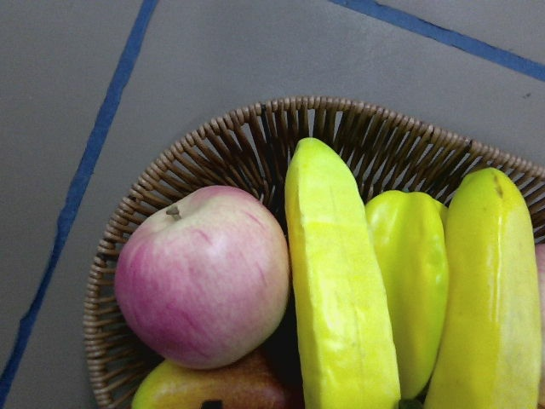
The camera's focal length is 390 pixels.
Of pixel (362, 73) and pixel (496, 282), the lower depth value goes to pixel (496, 282).
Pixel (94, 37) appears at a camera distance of 24 centimetres.
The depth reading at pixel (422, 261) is 17 centimetres.
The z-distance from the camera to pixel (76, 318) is 24 centimetres.
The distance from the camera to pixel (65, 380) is 24 centimetres.
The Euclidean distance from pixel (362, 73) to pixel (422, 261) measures 13 centimetres.
